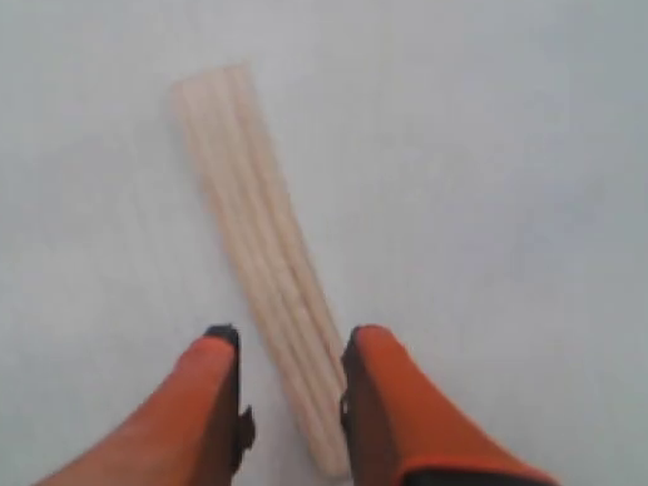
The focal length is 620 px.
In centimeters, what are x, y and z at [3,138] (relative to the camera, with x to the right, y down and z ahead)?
(-7.2, -2.4, 13.6)

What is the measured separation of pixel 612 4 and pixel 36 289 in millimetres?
149

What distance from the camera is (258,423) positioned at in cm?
16.1

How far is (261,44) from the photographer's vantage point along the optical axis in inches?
5.35

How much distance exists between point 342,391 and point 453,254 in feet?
0.144

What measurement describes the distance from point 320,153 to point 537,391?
8.5cm

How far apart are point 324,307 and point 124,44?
0.077 metres

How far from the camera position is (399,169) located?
14.7 centimetres

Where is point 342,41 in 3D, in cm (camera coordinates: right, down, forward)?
(0.4, -4.5, 13.8)

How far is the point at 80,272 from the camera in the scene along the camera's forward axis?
0.146m

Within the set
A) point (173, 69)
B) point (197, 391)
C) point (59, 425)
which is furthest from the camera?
point (59, 425)

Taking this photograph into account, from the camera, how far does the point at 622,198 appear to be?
0.155m

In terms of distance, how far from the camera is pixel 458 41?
0.140 meters

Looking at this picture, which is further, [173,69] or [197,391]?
[173,69]

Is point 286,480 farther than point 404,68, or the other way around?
point 286,480

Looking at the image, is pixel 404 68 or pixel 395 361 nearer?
pixel 395 361

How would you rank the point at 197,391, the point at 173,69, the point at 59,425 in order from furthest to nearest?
the point at 59,425, the point at 173,69, the point at 197,391

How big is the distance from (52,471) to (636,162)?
6.46 inches

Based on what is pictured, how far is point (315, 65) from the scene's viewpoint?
138 millimetres

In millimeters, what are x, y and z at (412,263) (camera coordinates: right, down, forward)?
(22, 5, 154)

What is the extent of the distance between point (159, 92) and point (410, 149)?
0.195 ft

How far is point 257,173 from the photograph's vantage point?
0.142 metres

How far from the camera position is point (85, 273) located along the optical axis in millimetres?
147
